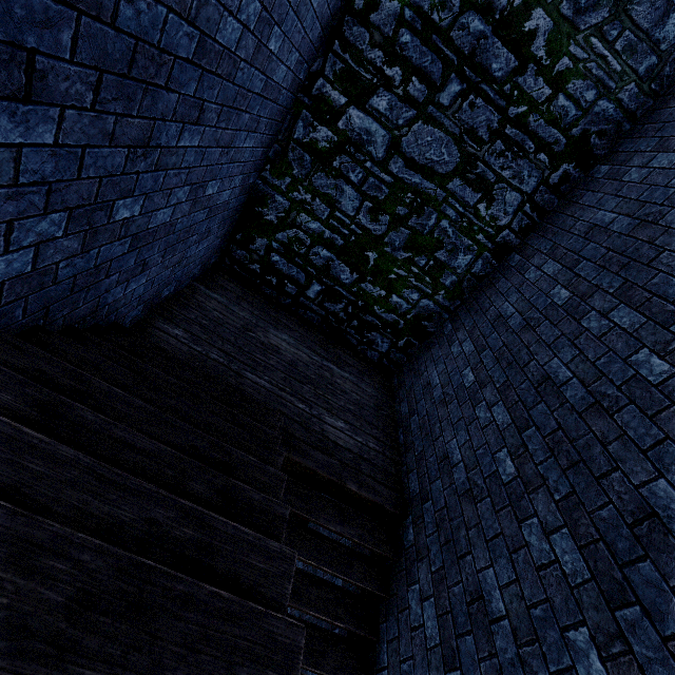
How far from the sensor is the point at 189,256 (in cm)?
444

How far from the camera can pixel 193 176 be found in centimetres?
317

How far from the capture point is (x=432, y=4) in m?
4.16

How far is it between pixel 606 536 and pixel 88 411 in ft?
10.9

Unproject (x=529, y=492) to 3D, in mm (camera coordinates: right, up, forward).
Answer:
(1712, -1374, 3002)

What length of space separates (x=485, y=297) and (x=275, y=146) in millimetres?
4001

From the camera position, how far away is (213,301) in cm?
521

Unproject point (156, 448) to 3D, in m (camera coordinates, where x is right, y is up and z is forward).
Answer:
(-0.93, -0.57, 1.73)

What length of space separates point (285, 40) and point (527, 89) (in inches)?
129

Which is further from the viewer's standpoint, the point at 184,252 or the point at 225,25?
the point at 184,252

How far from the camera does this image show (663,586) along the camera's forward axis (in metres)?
1.98

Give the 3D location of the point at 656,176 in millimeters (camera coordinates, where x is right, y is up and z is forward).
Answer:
(3508, 1768, 3711)

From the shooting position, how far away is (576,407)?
3055mm

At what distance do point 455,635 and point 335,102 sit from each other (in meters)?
6.21

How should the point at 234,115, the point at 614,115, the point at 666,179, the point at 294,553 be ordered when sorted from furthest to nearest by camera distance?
the point at 614,115, the point at 666,179, the point at 234,115, the point at 294,553

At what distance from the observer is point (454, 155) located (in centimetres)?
492

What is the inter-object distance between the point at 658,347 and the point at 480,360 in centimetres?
204

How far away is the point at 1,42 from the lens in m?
1.17

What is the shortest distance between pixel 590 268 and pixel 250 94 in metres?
4.07

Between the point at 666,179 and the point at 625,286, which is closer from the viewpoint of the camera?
the point at 625,286

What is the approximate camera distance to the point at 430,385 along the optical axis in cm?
540

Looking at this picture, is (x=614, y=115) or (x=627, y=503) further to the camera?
(x=614, y=115)

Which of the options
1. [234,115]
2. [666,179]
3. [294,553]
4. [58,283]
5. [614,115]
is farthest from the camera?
[614,115]
